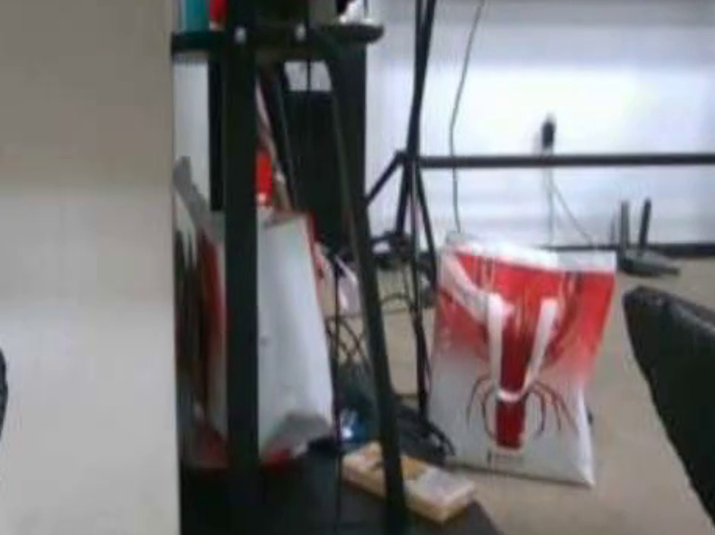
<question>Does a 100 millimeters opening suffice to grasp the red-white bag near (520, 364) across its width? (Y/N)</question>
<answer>N.</answer>
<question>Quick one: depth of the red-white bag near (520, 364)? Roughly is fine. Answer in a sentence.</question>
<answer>The red-white bag near (520, 364) appears at a camera distance of 129 centimeters.</answer>
